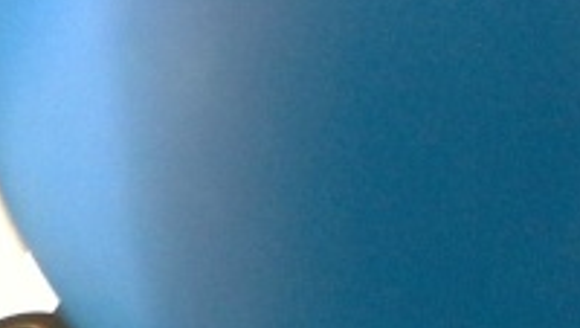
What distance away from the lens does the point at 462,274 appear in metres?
0.053

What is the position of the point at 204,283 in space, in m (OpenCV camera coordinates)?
(-0.008, 0.011, 0.060)

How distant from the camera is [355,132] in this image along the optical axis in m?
0.051

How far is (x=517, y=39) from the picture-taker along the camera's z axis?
0.155 ft

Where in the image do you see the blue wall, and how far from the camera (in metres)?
(424, 158), 0.051 metres

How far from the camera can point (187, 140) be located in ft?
0.181

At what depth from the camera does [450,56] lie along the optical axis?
0.048 m

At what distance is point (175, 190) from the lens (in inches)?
2.26

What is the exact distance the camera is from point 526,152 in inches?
1.94

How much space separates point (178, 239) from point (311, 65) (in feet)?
0.070

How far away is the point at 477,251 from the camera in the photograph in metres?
0.052

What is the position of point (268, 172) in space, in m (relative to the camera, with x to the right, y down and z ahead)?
(-0.002, 0.001, 0.054)
